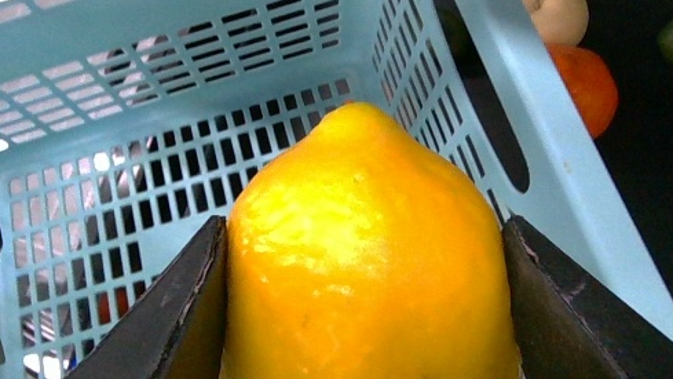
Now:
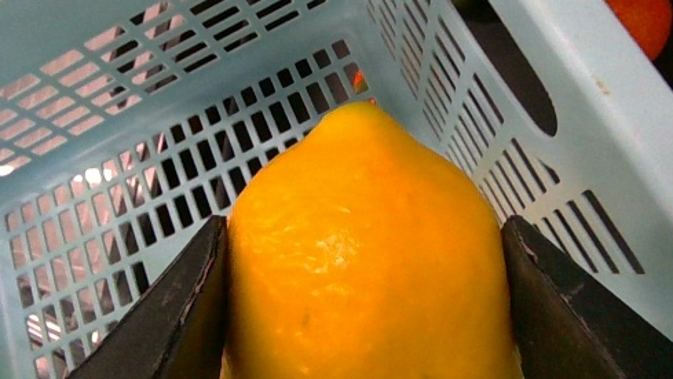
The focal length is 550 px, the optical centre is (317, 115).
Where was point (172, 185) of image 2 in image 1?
[175, 178]
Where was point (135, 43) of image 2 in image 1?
[173, 50]
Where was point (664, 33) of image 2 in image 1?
[608, 118]
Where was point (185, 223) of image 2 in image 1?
[183, 214]
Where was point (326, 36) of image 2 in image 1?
[332, 73]
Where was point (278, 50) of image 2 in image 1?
[289, 77]
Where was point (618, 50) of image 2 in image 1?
[582, 146]
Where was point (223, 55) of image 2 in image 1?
[241, 73]
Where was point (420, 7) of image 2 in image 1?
[430, 74]
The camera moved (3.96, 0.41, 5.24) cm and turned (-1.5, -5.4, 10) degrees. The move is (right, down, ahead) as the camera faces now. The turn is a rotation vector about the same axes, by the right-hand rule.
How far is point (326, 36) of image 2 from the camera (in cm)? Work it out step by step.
In image 1: (332, 73)
Lens distortion: small
Without the rotation = (332, 73) rotated by (1.5, 5.4, -10) degrees = (375, 52)
Shift in x = 375 − 326 = 49 px
Pixels from centre = 375 − 317 = 58 px
Depth = (focal length × move right − pixels from centre × move ahead) / shift = (550 × 3.96 − 58 × 5.24) / 49 = (2178 − 303.92) / 49 = 1874.08 / 49 = 38.2 cm
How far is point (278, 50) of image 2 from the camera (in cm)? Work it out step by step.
In image 1: (289, 77)
Lens distortion: small
Without the rotation = (289, 77) rotated by (1.5, 5.4, -10) degrees = (333, 64)
Shift in x = 333 − 278 = 55 px
Pixels from centre = 333 − 317 = 16 px
Depth = (focal length × move right − pixels from centre × move ahead) / shift = (550 × 3.96 − 16 × 5.24) / 55 = (2178 − 83.84) / 55 = 2094.16 / 55 = 38.1 cm
